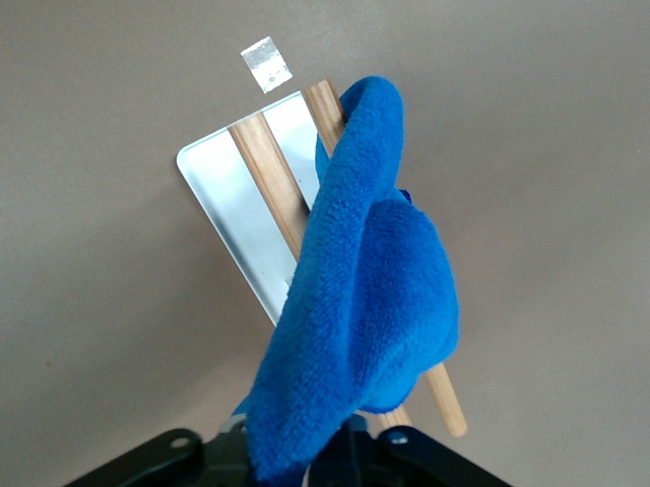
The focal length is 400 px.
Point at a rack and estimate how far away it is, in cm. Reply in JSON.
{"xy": [230, 198], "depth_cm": 27.7}
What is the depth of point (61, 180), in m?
0.24
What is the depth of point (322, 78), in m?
0.28
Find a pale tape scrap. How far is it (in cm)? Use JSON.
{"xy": [266, 63], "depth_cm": 26.8}
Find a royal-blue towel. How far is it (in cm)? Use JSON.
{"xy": [366, 293], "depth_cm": 13.0}
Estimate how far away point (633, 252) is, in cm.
42.9
